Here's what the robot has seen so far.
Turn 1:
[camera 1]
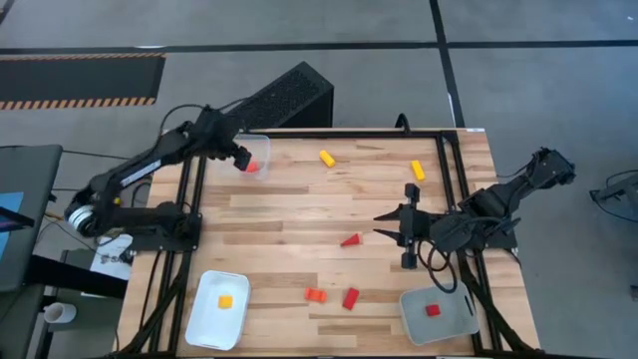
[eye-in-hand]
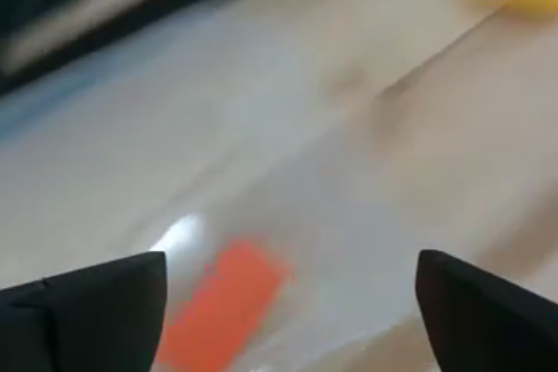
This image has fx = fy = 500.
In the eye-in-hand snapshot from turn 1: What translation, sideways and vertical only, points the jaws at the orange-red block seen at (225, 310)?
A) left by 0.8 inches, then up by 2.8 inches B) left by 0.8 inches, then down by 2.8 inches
B

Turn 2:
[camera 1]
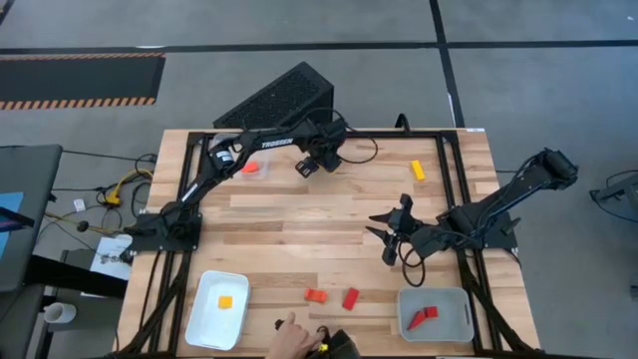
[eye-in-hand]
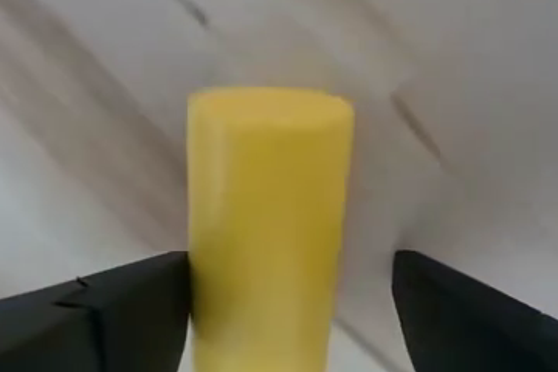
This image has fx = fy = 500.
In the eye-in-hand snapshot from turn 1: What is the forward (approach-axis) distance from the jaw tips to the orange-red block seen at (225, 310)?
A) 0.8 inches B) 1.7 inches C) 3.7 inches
C

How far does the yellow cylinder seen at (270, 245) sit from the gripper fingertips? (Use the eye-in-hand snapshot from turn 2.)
0.7 inches

